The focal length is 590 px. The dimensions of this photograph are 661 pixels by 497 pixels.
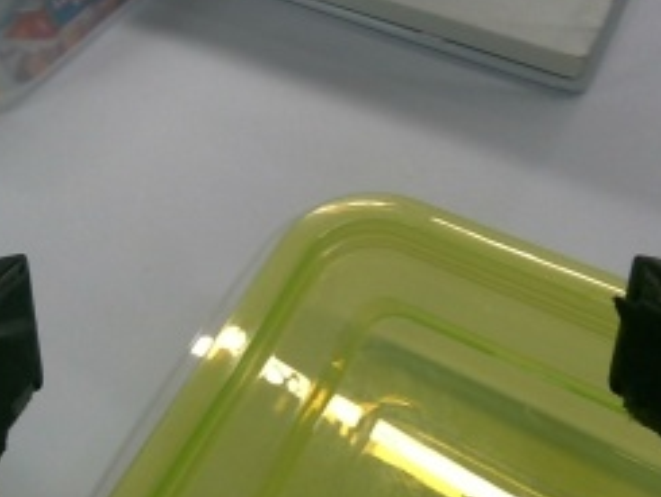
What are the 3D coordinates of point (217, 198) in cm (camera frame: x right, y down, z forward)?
(-4.0, -1.8, 20.6)

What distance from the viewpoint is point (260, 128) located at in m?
0.22

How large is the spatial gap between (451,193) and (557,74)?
6.4 centimetres

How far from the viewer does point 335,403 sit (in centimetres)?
16.4

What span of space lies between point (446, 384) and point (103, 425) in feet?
0.32

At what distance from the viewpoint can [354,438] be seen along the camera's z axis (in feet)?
0.52

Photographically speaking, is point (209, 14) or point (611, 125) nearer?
point (611, 125)

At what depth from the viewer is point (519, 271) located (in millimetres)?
185

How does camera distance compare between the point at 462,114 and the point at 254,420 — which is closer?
the point at 254,420

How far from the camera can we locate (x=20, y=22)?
0.22m

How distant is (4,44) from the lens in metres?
0.22

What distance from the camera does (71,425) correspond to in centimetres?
16.4

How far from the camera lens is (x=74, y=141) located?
223 millimetres

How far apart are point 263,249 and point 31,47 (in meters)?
0.13

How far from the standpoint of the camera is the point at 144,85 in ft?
0.78

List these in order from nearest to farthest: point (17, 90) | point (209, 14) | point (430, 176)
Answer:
point (430, 176), point (17, 90), point (209, 14)

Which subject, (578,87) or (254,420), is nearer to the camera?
(254,420)

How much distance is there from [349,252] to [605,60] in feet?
0.42

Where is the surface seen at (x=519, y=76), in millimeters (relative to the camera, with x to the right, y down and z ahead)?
(71, -65, 230)

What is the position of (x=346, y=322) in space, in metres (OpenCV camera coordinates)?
(0.004, 0.022, 0.177)

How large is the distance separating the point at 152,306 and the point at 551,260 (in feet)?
0.41

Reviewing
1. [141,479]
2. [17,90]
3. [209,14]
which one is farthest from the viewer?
[209,14]

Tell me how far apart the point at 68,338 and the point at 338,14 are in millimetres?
171
